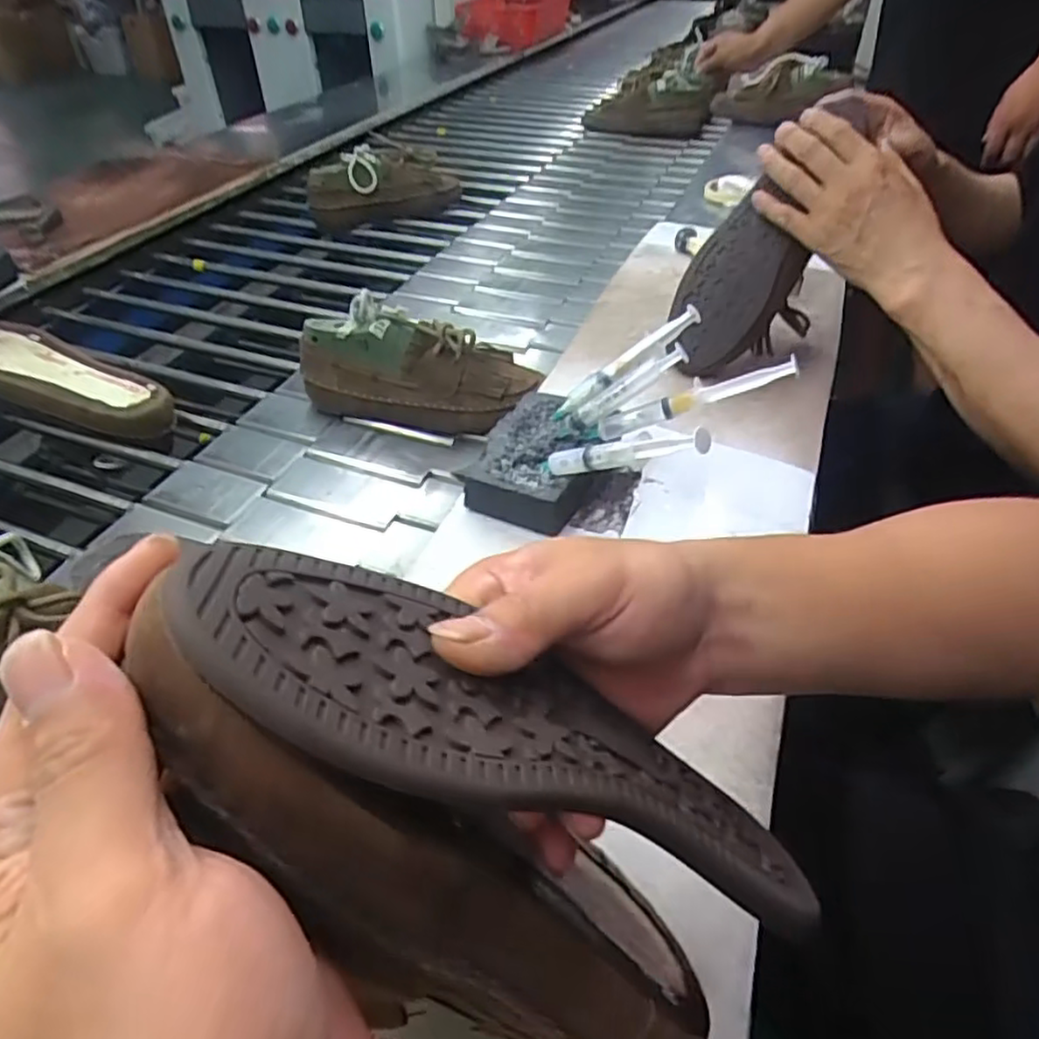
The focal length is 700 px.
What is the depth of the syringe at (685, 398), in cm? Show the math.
Edges: (596, 432), (797, 365)
True size ≈ 15.0 cm
Apparent size = √((797 − 596)² + (432 − 365)²) = 212 px
Depth = focal length × true size / apparent size = 700 × 15.0 / 212 = 49.5 cm
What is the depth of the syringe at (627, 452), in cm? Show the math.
Edges: (548, 470), (710, 435)
True size ≈ 10.9 cm
Apparent size = √((710 − 548)² + (470 − 435)²) = 166 px
Depth = focal length × true size / apparent size = 700 × 10.9 / 166 = 46.0 cm
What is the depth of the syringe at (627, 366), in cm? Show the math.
Edges: (556, 419), (701, 317)
True size ≈ 14.0 cm
Apparent size = √((701 − 556)² + (419 − 317)²) = 177 px
Depth = focal length × true size / apparent size = 700 × 14.0 / 177 = 55.4 cm
